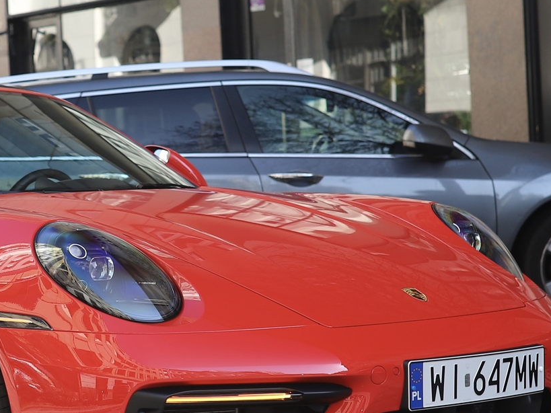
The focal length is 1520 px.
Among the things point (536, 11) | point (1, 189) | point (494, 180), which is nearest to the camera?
point (1, 189)

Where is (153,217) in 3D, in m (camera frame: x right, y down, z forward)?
(-0.34, 0.03, 4.25)

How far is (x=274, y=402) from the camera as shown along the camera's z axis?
3.68m

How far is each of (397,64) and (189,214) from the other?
11139 mm

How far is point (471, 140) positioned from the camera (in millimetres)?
9037

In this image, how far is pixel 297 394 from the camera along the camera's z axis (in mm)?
3678

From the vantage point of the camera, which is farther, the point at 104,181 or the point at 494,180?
the point at 494,180

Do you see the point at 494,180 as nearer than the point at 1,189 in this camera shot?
No

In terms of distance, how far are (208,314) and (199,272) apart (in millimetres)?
176

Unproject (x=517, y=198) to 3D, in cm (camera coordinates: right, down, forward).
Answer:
(134, -4, 880)

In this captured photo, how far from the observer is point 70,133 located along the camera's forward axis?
513 centimetres

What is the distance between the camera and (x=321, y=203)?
15.7 feet

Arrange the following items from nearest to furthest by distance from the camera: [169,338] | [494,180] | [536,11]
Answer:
[169,338] → [494,180] → [536,11]

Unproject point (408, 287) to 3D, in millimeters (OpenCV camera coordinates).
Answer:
(347, 217, 4107)

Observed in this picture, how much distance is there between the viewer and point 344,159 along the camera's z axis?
8.63 m

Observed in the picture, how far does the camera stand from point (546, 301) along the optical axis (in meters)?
4.46

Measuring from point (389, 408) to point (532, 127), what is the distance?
10.6 metres

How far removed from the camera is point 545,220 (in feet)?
29.4

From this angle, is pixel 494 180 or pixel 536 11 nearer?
pixel 494 180

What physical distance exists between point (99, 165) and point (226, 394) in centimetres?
155

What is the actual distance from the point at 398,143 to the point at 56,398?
5.22 metres

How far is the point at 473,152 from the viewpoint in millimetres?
8864

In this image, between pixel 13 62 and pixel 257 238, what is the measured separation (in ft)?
51.7
